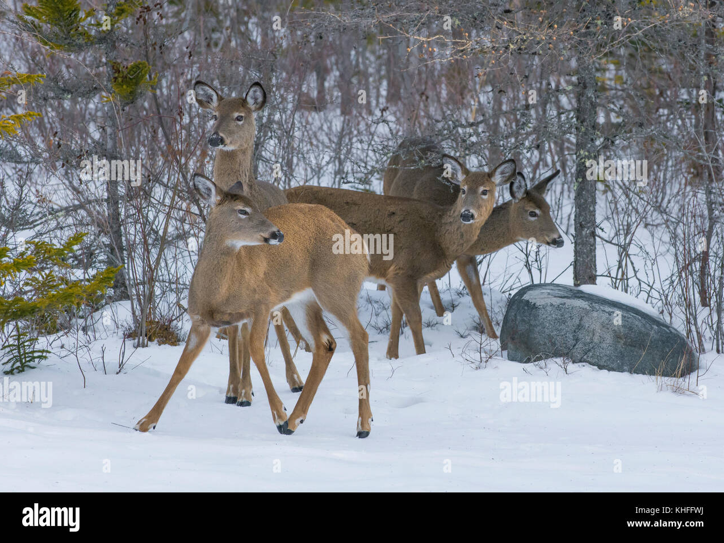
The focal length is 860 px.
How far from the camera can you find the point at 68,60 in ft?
53.3

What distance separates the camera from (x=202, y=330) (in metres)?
6.29

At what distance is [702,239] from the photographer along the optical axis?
9051 millimetres

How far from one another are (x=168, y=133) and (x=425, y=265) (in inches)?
207

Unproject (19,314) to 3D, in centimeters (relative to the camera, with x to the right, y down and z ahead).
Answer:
(-264, 33, 662)

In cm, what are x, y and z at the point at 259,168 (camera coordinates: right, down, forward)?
(-162, -162, 1360)

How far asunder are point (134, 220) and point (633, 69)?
11.8 meters

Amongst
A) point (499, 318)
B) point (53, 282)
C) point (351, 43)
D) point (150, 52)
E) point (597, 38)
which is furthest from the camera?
point (351, 43)

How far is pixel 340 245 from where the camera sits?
21.9 feet

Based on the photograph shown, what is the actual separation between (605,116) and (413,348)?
8.14m

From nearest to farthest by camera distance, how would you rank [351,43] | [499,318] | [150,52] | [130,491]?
[130,491]
[499,318]
[150,52]
[351,43]

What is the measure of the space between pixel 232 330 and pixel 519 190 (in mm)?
4143

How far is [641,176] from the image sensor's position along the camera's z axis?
11762 millimetres

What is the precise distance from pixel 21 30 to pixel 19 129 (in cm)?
778

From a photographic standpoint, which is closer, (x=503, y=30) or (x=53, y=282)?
(x=53, y=282)

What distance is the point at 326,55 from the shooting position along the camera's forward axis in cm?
2002

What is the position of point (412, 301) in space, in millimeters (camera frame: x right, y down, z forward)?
(548, 323, 9335)

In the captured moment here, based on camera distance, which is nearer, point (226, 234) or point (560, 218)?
point (226, 234)

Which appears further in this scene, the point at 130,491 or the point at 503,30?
the point at 503,30

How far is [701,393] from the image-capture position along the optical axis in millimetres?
7458

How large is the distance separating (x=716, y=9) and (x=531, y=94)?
89.9 inches

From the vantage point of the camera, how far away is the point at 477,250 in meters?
10.1

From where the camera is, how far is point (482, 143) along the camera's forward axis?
9.46 m
